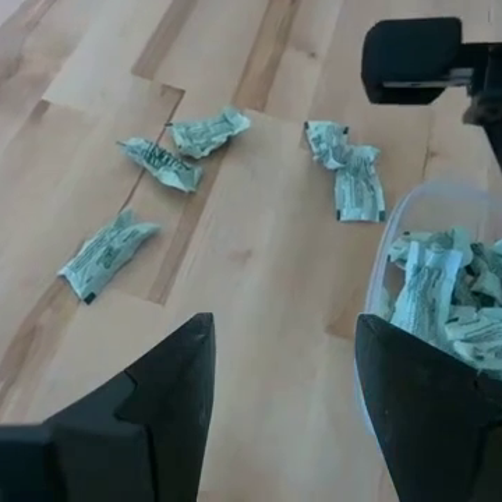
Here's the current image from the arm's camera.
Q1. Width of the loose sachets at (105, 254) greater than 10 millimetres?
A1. yep

